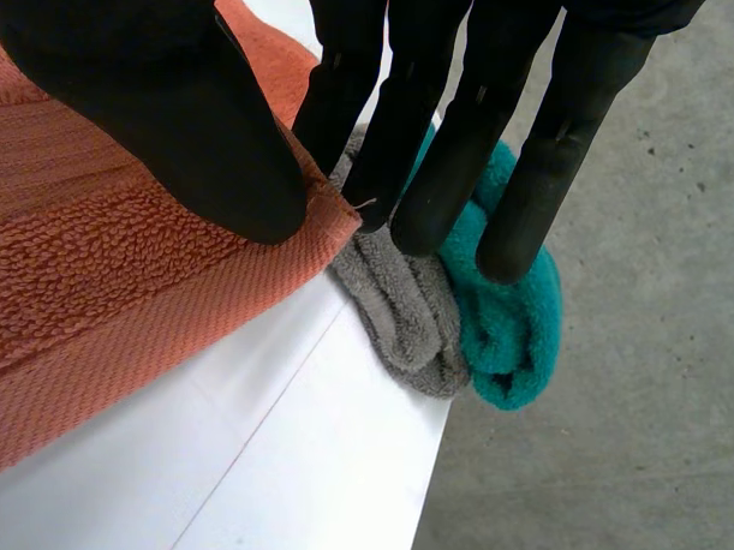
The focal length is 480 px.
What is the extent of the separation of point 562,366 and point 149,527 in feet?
2.386

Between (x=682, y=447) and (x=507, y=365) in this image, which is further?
(x=682, y=447)

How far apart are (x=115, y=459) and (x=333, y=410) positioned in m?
0.119

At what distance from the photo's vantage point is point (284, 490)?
0.707 feet

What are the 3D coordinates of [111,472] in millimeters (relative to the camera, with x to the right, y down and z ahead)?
(-88, 68, 160)

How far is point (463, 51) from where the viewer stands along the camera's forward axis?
1.977 feet

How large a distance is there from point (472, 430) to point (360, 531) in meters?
0.715

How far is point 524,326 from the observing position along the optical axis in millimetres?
266

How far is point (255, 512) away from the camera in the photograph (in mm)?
200

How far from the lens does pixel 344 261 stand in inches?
11.14

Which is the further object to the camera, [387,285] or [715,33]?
[715,33]

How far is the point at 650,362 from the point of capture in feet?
2.351

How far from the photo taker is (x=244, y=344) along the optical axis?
0.226 meters

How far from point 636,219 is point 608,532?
64.9 centimetres

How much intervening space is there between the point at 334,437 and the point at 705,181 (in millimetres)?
576

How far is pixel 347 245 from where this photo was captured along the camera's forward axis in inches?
11.10

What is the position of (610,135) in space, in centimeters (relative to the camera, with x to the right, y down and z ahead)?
(30.3, -17.4, 58.8)

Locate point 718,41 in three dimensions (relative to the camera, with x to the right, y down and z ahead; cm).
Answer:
(38.0, -25.3, 51.1)

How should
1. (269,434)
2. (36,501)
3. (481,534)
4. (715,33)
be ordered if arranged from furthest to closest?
(481,534) → (715,33) → (269,434) → (36,501)

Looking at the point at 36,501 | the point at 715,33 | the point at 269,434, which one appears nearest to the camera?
the point at 36,501

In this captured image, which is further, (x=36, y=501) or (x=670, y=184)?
(x=670, y=184)

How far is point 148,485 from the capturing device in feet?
0.554
